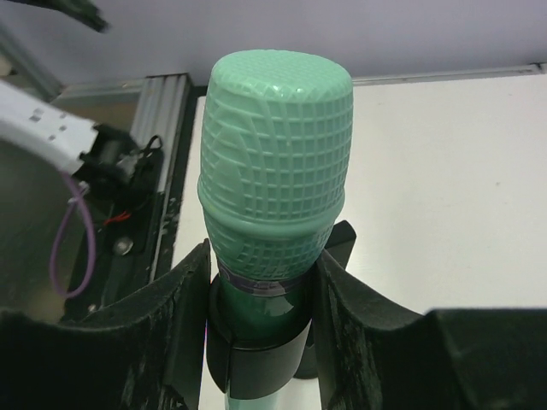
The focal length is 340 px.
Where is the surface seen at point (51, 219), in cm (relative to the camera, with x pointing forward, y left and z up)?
(57.1, 38.6, -2.3)

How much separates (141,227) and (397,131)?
0.459 m

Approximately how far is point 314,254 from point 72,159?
425 mm

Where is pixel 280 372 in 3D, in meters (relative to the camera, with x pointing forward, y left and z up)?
(0.135, -0.002, -0.067)

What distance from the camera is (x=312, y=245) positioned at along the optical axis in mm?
99

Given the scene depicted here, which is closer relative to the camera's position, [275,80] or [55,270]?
[275,80]

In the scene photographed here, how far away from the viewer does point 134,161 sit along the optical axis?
1.591ft

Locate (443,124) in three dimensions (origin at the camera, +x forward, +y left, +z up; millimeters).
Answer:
(571, -287, 142)

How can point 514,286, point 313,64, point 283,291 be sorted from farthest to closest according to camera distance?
point 514,286, point 283,291, point 313,64

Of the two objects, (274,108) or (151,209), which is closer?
(274,108)

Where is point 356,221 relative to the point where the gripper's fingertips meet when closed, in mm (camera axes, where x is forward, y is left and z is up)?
(361, -129, -3)

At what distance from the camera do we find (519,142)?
0.538m

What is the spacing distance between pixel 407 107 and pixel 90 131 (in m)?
0.512

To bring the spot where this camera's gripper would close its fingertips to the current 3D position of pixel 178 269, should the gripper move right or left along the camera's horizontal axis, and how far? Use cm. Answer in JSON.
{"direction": "left", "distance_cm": 2.6}

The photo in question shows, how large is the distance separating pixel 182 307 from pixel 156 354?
20mm

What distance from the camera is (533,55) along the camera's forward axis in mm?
635

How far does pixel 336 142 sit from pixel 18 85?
2.737ft

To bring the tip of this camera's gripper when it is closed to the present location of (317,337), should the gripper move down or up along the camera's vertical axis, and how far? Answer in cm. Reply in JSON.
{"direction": "down", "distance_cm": 2.9}

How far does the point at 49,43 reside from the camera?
638 mm

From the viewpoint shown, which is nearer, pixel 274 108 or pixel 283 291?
pixel 274 108

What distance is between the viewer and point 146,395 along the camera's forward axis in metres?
0.070

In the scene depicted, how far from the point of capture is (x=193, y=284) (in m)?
0.107

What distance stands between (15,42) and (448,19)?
2.600 feet

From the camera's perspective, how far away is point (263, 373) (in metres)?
0.131

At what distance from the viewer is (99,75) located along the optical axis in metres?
0.702

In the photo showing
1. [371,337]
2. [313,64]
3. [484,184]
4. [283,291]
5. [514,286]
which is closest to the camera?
[371,337]

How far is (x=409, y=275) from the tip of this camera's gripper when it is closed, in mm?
377
